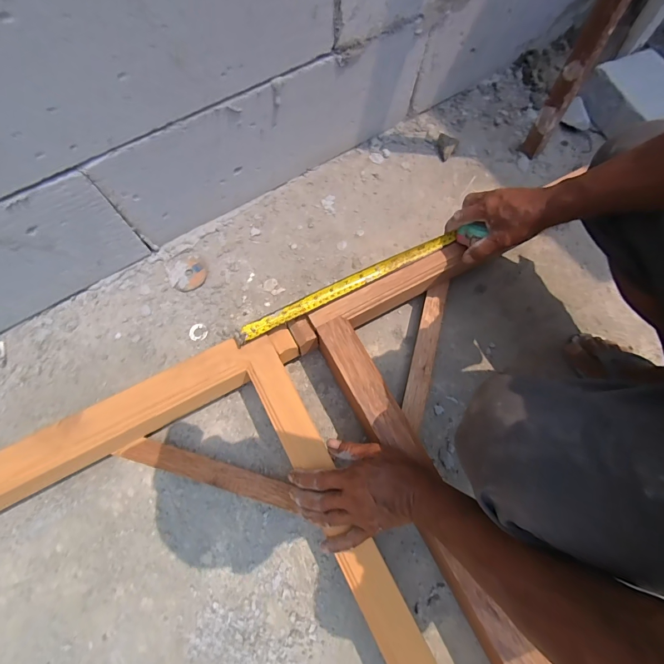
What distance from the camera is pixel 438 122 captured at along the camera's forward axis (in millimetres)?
760

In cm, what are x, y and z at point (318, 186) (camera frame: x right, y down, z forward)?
(-2.7, -29.6, 69.2)

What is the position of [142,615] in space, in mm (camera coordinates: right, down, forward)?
(-261, 390, 469)

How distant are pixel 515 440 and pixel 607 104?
0.897 metres

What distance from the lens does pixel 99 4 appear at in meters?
0.330

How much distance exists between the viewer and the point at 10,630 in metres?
0.451

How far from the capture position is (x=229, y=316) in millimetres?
602

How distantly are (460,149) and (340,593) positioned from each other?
0.844 m

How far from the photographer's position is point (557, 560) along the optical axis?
26.9 cm

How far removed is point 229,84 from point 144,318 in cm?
38.9

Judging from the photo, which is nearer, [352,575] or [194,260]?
[352,575]

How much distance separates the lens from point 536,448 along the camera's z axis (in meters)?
0.246

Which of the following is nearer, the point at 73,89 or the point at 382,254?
the point at 73,89

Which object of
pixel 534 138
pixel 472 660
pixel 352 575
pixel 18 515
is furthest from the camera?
pixel 534 138

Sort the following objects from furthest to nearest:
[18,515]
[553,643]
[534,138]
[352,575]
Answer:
[534,138] → [18,515] → [352,575] → [553,643]

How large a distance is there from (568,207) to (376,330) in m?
0.319

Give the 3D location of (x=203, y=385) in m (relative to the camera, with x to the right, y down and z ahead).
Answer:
(-0.176, 0.073, 0.468)

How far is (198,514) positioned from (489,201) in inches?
23.91

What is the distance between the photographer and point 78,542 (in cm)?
49.4

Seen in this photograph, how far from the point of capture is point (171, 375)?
0.460 meters

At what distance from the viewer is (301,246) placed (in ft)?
2.138

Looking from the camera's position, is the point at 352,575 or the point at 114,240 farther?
the point at 114,240

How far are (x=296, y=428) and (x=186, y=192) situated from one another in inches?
16.87
